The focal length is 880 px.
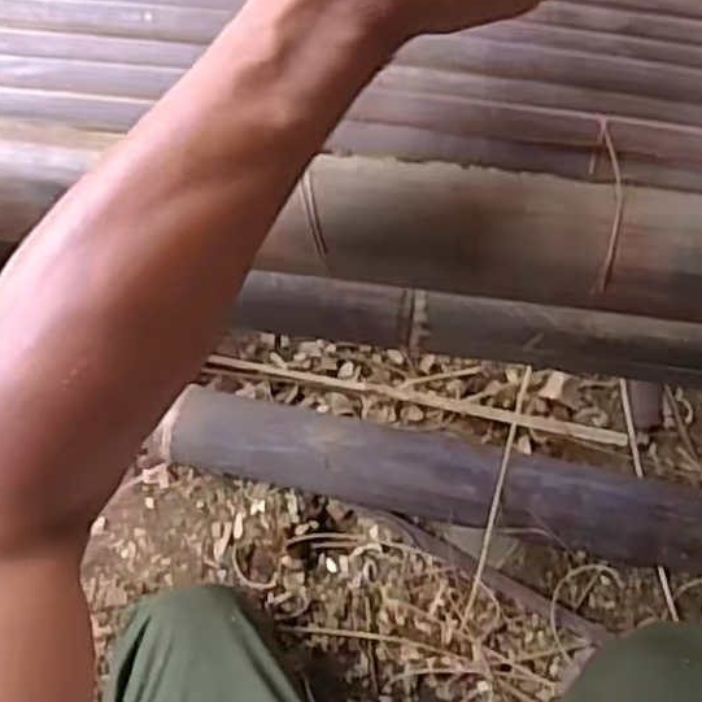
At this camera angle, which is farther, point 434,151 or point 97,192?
point 434,151

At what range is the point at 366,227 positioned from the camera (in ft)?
1.320

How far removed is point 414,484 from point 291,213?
14.67 inches

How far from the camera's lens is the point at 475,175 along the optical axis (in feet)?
1.304

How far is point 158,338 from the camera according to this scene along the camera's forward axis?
319 millimetres

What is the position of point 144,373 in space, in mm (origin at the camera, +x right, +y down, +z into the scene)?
(-71, 8, 317)

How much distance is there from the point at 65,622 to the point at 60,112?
0.261 m

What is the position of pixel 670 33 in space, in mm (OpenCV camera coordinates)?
(147, -145, 406)

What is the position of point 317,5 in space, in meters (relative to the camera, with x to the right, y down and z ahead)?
(-0.011, -0.123, 0.335)

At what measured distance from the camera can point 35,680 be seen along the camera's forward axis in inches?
9.92

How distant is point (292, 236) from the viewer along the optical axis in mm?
409

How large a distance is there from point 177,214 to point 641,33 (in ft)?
0.780

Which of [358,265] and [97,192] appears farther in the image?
[358,265]

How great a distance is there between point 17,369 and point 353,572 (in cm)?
52.2

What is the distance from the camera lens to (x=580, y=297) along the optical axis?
1.298ft

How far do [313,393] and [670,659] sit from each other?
0.467m

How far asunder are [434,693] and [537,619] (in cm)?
11.0

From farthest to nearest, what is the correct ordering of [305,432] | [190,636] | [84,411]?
1. [305,432]
2. [190,636]
3. [84,411]

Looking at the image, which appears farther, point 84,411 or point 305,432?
point 305,432

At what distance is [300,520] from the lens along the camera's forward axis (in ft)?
2.544

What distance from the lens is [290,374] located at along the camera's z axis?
80.8 centimetres

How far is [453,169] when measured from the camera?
1.318 feet

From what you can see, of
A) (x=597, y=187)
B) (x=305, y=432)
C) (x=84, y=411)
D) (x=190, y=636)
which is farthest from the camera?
(x=305, y=432)
